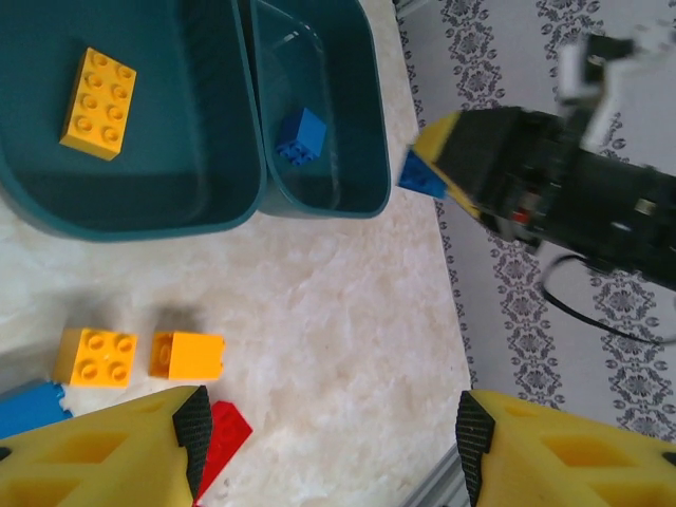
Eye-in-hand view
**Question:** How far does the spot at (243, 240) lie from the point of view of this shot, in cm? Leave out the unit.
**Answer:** 36.6

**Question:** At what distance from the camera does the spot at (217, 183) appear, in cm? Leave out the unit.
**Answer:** 33.3

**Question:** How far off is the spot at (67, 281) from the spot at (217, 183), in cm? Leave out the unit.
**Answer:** 12.9

